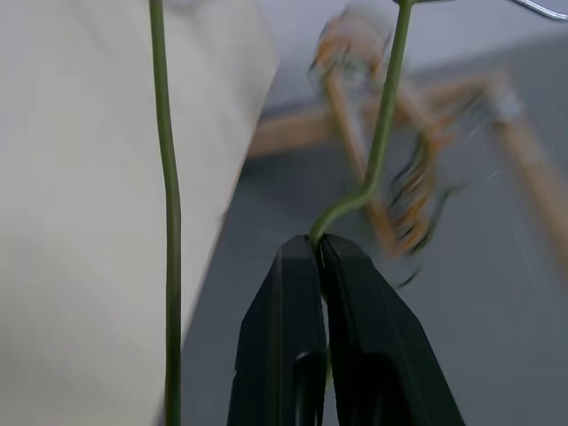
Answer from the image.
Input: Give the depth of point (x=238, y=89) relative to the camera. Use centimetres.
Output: approx. 49.5 cm
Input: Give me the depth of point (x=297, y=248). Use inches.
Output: approx. 3.3 in
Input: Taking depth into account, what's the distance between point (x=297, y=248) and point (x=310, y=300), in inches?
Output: approx. 0.7 in
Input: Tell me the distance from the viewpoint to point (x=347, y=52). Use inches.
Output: approx. 14.6 in
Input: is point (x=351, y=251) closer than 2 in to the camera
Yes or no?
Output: no
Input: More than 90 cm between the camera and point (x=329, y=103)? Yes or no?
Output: no
